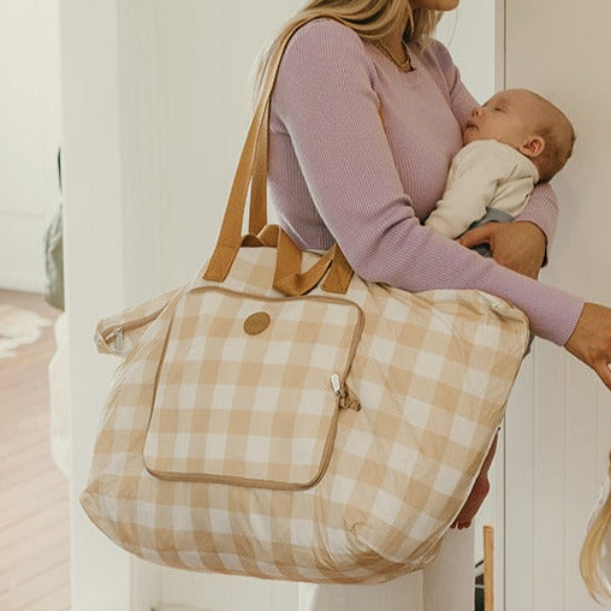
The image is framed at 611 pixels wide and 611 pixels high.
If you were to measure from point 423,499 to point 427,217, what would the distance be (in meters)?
0.40

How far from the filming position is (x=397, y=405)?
1.69 meters

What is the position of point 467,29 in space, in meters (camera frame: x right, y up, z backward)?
(0.29, 0.50, -2.92)

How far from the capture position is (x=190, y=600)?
3.44m

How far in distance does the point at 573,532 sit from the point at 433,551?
632mm

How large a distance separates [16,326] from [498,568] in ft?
12.3

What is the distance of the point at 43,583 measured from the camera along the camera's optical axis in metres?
3.68

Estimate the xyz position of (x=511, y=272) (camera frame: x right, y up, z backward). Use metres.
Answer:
(0.23, 0.04, -1.82)

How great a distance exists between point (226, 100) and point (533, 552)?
1.23 m

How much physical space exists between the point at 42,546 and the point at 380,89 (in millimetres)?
2316

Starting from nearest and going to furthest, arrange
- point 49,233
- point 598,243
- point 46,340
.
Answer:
point 598,243 → point 49,233 → point 46,340

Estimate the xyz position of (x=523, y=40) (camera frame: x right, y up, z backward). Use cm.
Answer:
(30, 37, -226)

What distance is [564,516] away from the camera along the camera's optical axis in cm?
233

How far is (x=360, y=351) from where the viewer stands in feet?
5.65

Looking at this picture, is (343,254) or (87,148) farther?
(87,148)

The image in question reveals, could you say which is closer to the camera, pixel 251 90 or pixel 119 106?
pixel 251 90

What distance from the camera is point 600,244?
225 centimetres

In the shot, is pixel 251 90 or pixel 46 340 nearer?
pixel 251 90

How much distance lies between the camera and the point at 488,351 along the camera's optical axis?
5.65ft

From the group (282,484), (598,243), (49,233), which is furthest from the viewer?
(49,233)

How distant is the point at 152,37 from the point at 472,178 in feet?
4.84

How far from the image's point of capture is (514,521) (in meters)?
2.38

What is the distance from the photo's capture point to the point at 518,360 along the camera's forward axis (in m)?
1.74
